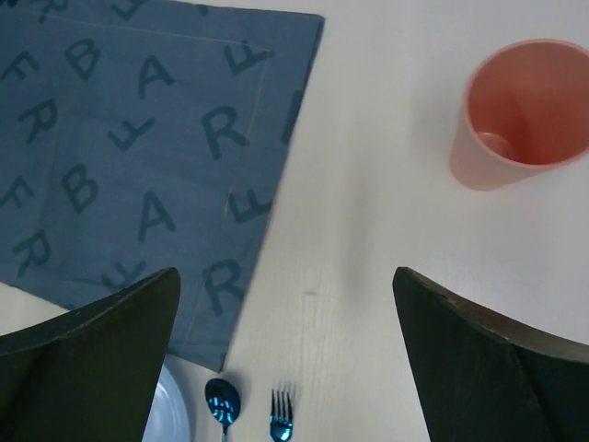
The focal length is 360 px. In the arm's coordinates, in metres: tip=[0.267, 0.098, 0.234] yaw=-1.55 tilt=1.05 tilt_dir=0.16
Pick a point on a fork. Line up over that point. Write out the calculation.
Fork: at (281, 414)
Going straight down, the gripper lands at: (341, 278)
Offset right in the picture: about -0.062 m
Offset up in the picture: about -0.134 m
Picture right, in the arm's axes = (cos(yaw), sin(yaw)) = (cos(-1.55), sin(-1.55)) = (0.021, -1.000)
Picture up, in the arm's axes = (-sin(yaw), cos(yaw)) = (1.000, 0.021)
Move = offset right * picture right + offset up * picture up = -0.062 * (0.021, -1.000) + (-0.134) * (1.000, 0.021) = (-0.135, 0.059) m
Goal = tip + move = (0.267, 0.098) + (-0.135, 0.059) = (0.132, 0.157) m
Length of the move = sqrt((-0.135)^2 + 0.059^2) = 0.147 m
Lined up before the move (within 0.02 m)? 0.147 >= 0.02, so no
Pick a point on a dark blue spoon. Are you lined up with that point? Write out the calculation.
Dark blue spoon: at (222, 396)
Going straight down, the gripper lands at: (341, 278)
Offset right in the picture: about -0.116 m
Offset up in the picture: about -0.115 m
Picture right, in the arm's axes = (cos(yaw), sin(yaw)) = (cos(-1.55), sin(-1.55)) = (0.021, -1.000)
Picture up, in the arm's axes = (-sin(yaw), cos(yaw)) = (1.000, 0.021)
Move = offset right * picture right + offset up * picture up = -0.116 * (0.021, -1.000) + (-0.115) * (1.000, 0.021) = (-0.117, 0.114) m
Goal = tip + move = (0.267, 0.098) + (-0.117, 0.114) = (0.150, 0.212) m
Length of the move = sqrt((-0.117)^2 + 0.114^2) = 0.163 m
Lined up (within 0.02 m)? 0.163 >= 0.02, so no
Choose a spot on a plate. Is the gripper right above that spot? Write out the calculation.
Plate: at (168, 425)
Going straight down, the gripper lands at: (341, 278)
Offset right in the picture: about -0.185 m
Offset up in the picture: about -0.155 m
Picture right, in the arm's axes = (cos(yaw), sin(yaw)) = (cos(-1.55), sin(-1.55)) = (0.021, -1.000)
Picture up, in the arm's axes = (-sin(yaw), cos(yaw)) = (1.000, 0.021)
Move = offset right * picture right + offset up * picture up = -0.185 * (0.021, -1.000) + (-0.155) * (1.000, 0.021) = (-0.159, 0.182) m
Goal = tip + move = (0.267, 0.098) + (-0.159, 0.182) = (0.108, 0.280) m
Length of the move = sqrt((-0.159)^2 + 0.182^2) = 0.242 m
Lined up (within 0.02 m)? 0.242 >= 0.02, so no
